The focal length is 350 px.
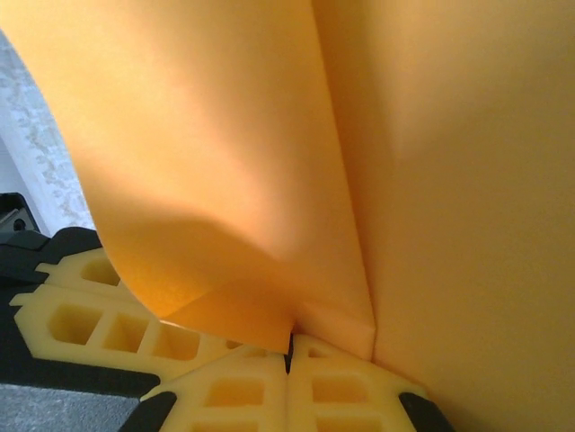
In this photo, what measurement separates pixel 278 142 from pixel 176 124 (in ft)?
0.058

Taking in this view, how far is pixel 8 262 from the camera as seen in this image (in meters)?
0.088

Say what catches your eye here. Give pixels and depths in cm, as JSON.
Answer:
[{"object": "paper", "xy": [269, 153], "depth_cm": 6.2}]

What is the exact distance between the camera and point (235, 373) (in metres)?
0.071

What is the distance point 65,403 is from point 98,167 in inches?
1.84

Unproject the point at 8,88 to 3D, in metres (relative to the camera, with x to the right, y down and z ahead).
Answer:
(-0.224, -0.105, 0.281)

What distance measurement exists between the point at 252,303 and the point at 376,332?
2.7 centimetres

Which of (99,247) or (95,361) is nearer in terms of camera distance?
(95,361)

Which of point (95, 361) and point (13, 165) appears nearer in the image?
point (95, 361)

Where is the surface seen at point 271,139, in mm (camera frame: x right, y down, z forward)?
(-3, -14, 61)

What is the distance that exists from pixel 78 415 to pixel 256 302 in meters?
0.042

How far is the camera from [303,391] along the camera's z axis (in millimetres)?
64

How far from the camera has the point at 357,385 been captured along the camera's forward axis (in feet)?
0.228

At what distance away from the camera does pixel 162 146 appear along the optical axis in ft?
0.205

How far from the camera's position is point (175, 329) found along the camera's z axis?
8.8 centimetres

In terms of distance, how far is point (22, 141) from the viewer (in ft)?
1.158

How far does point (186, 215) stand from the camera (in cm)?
6.9

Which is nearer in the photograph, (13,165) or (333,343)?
(333,343)
